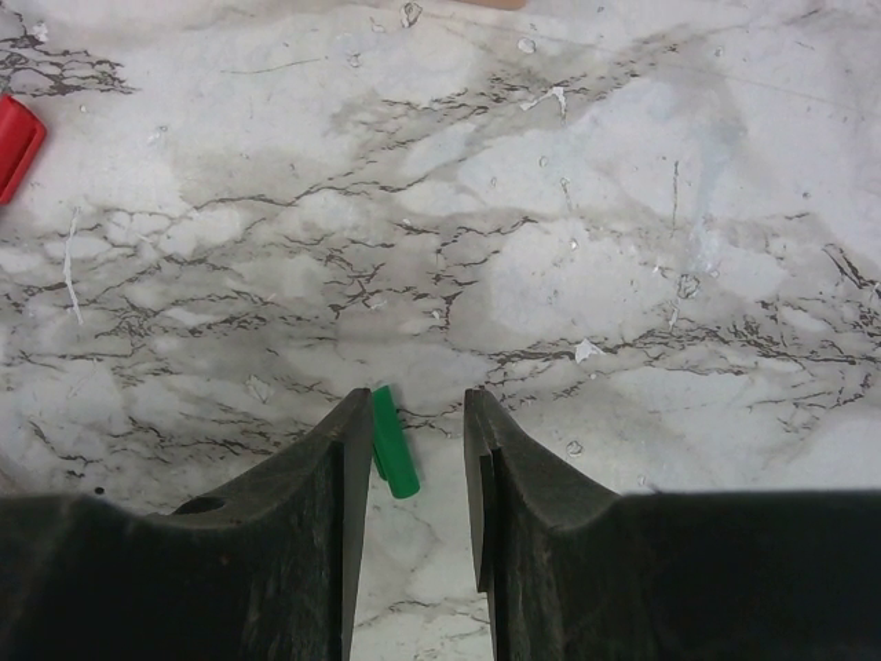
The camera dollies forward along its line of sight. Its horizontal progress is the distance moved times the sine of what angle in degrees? 8
